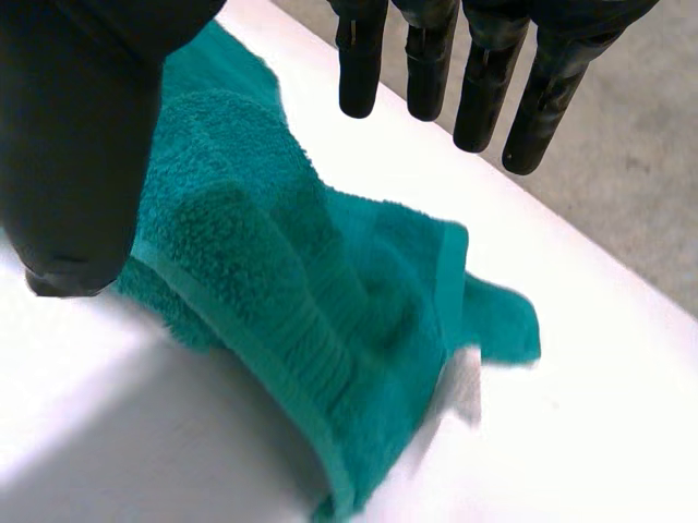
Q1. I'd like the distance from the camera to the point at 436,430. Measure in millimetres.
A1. 223mm

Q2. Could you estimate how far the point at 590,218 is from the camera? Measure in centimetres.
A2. 59cm

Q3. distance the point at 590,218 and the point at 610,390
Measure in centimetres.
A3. 33cm

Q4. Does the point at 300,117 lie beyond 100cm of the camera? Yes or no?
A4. no

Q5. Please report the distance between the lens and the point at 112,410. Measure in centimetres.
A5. 16cm

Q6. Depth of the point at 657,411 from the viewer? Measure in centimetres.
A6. 34cm

